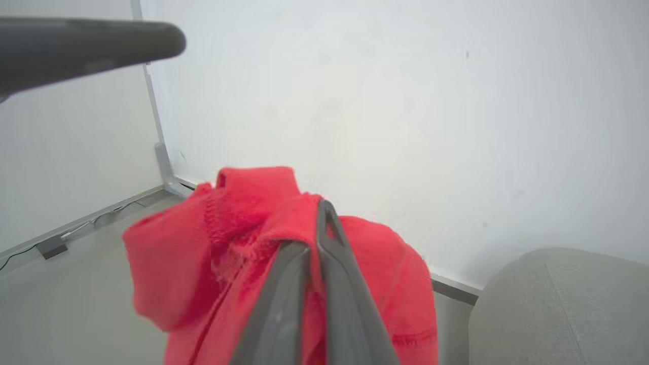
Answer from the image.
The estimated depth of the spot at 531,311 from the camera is 357mm.
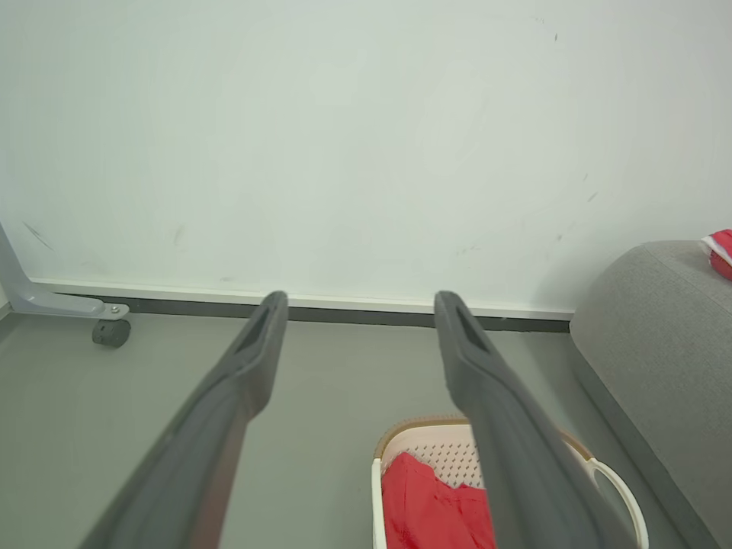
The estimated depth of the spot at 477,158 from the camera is 658mm.
